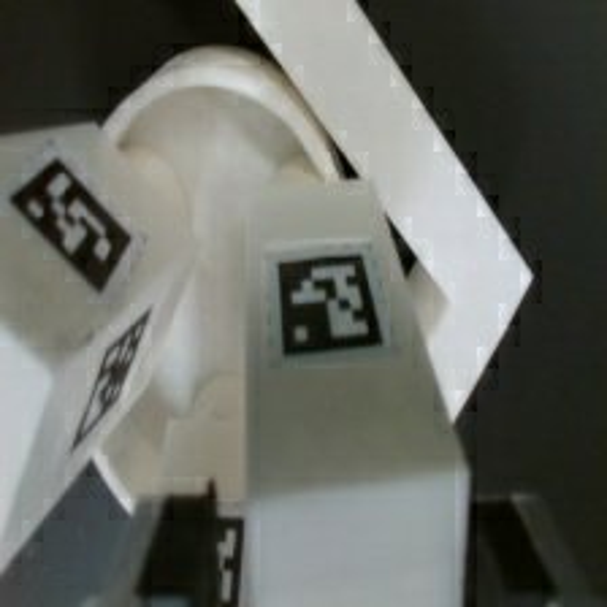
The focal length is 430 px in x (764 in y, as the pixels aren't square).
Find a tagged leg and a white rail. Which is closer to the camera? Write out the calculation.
Tagged leg: pixel (331, 353), depth ≈ 8.0 cm
White rail: pixel (407, 163), depth ≈ 13.1 cm
Depths: 8.0 < 13.1
Answer: tagged leg
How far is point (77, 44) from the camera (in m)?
0.15
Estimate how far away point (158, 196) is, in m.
0.13
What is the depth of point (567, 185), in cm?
16.7
